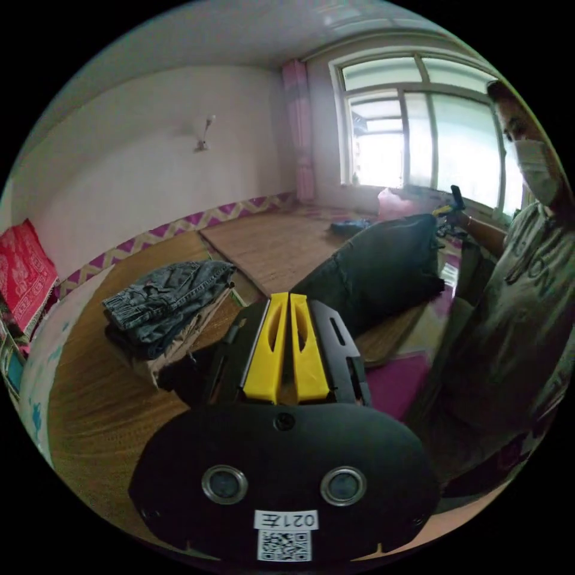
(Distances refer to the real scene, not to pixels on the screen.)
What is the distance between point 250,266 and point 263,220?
1.190 metres

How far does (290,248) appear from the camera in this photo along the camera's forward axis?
1033 millimetres

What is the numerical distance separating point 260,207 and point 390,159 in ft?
6.369

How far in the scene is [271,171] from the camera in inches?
84.60

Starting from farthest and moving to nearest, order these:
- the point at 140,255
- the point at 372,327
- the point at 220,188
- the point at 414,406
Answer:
the point at 220,188 → the point at 140,255 → the point at 372,327 → the point at 414,406

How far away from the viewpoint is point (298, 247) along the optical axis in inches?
41.07

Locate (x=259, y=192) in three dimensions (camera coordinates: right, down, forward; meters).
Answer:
(-0.469, -1.450, 2.210)

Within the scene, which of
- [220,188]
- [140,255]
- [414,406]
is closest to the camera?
[414,406]

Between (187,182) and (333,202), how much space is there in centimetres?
196.5

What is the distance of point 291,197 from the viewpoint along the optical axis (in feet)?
8.352

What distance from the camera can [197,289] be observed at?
0.499 metres

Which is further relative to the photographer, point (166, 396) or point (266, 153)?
point (266, 153)

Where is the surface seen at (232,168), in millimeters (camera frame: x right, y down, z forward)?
(-776, -1627, 1802)

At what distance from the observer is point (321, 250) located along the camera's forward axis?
3.224 ft

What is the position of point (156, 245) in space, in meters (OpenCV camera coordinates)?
(-1.549, -0.527, 1.531)

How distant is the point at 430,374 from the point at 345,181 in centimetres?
239.6

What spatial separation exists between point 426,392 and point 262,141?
9.576 feet

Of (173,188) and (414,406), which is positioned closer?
(414,406)

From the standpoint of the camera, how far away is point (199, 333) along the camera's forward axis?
47.9 centimetres

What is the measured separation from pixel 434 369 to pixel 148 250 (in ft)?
7.887

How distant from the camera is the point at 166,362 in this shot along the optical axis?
0.355 metres

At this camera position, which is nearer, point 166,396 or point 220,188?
point 166,396

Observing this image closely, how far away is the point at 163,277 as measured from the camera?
56.0 cm
